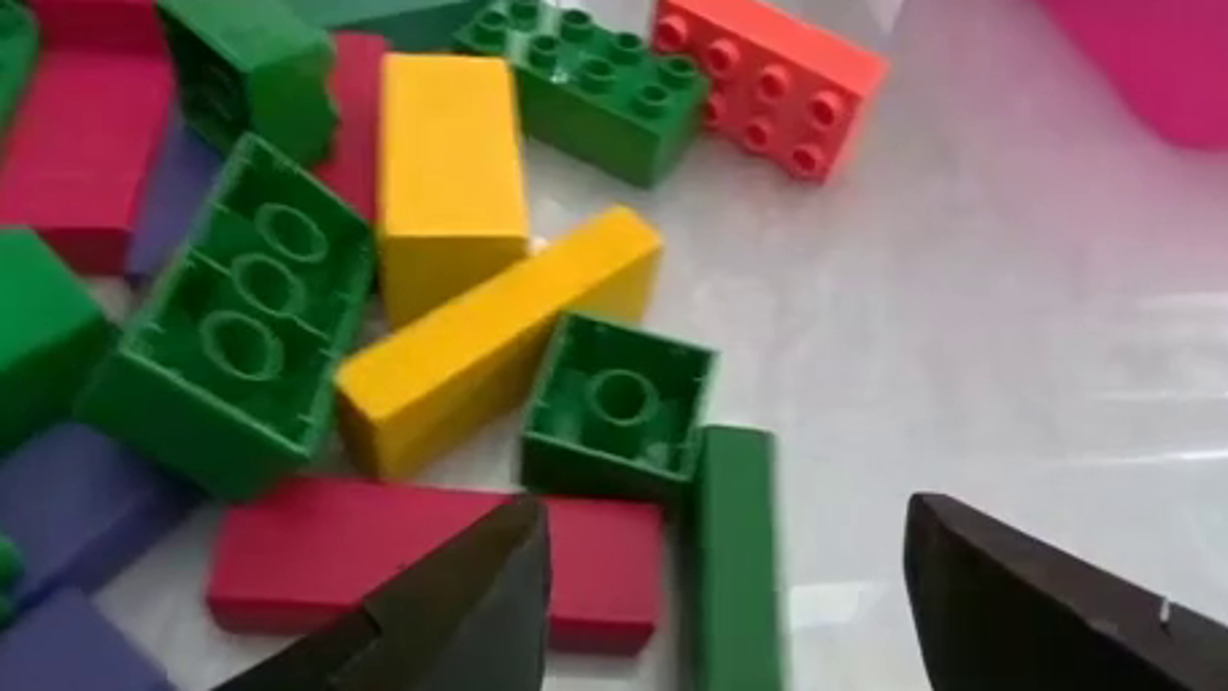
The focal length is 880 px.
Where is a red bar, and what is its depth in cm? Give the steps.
Location: (63, 192)
Endpoints: (12, 129), (146, 172)
Size in pixels = sqrt((146 - 12)^2 + (172 - 129)^2) = 141 px
True size: about 3.1 cm
Depth = focal length * true size / size in pixels = 880 * 3.1 / 141 = 19.3 cm
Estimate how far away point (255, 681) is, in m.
0.06
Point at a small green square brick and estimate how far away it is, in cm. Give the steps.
Location: (616, 403)
Endpoints: (600, 496), (631, 326)
Size in pixels = sqrt((631 - 600)^2 + (496 - 326)^2) = 173 px
True size: about 3.5 cm
Depth = focal length * true size / size in pixels = 880 * 3.5 / 173 = 17.8 cm
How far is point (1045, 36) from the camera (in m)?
0.33
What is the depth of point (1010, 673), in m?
0.08
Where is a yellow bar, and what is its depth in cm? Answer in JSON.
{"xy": [441, 376], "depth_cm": 16.1}
